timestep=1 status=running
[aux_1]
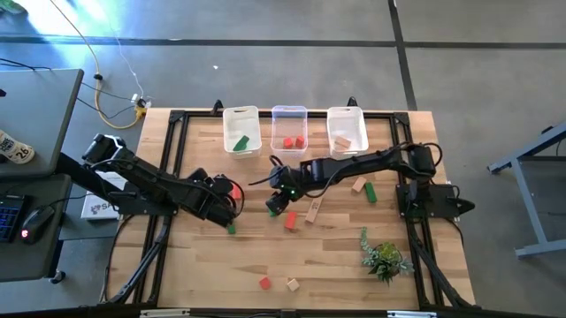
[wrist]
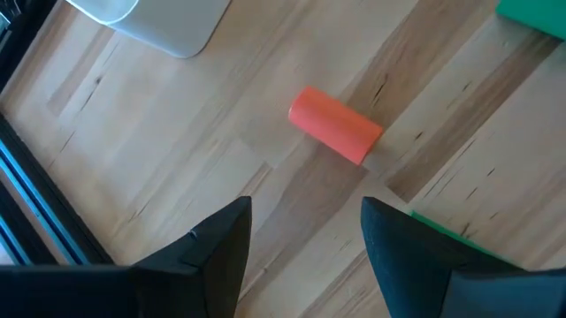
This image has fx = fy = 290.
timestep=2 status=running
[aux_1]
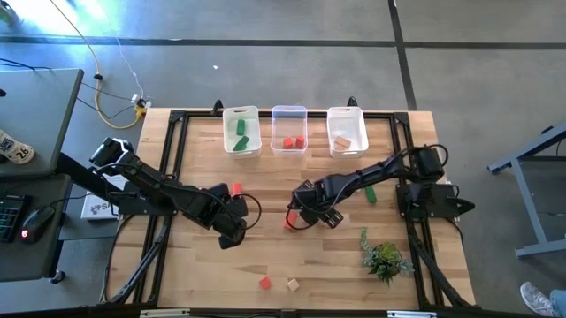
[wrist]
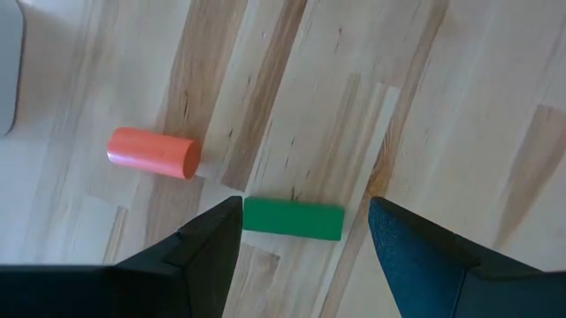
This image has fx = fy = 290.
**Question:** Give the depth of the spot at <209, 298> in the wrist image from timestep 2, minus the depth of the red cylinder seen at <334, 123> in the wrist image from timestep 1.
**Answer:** -4.8 in

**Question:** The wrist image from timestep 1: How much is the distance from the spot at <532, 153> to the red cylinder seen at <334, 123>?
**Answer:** 4.9 in

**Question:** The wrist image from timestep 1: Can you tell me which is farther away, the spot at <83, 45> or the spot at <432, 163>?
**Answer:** The spot at <83, 45>

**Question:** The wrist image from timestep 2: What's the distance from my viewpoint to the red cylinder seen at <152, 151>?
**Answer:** 8.2 in

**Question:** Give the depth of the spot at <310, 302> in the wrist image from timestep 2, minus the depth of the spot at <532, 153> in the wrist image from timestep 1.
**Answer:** 2.0 in

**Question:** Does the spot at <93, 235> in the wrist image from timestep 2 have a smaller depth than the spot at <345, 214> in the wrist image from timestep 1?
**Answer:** No

